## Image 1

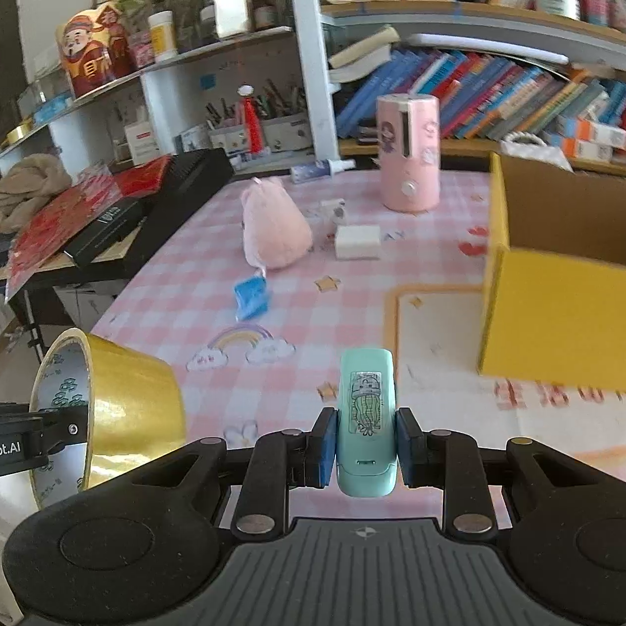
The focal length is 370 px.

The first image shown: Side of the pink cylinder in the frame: right.
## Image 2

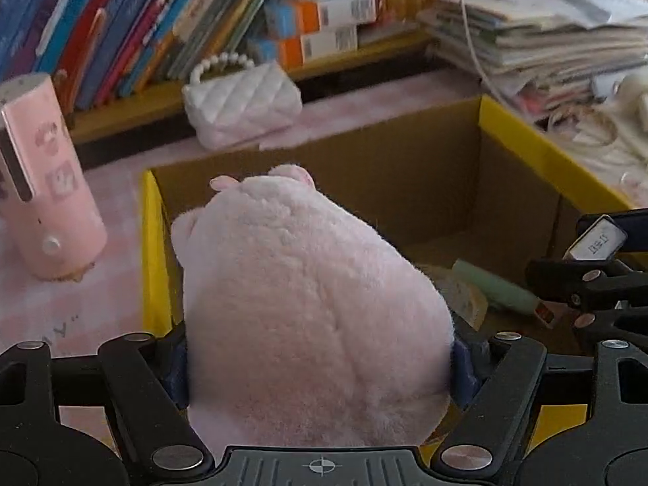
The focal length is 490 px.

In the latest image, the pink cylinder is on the left.
